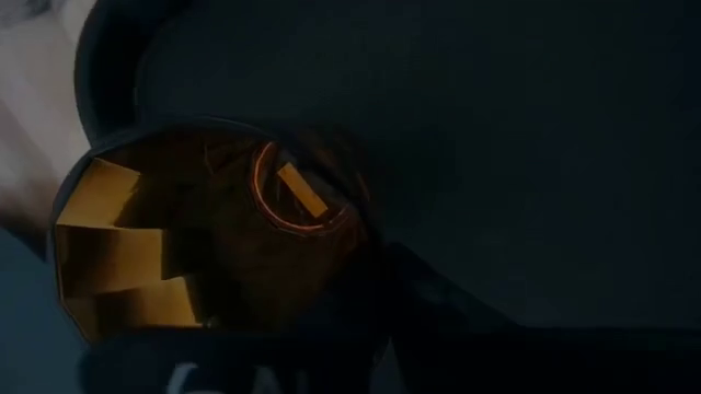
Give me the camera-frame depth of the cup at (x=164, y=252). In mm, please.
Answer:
135 millimetres
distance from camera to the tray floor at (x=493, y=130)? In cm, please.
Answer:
16.3 centimetres
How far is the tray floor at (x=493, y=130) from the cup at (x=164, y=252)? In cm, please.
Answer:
14.9 centimetres
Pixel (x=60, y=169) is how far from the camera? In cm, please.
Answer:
22.0 centimetres
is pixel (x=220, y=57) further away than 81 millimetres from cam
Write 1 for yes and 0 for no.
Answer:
1
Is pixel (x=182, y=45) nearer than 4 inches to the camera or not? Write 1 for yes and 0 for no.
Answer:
0
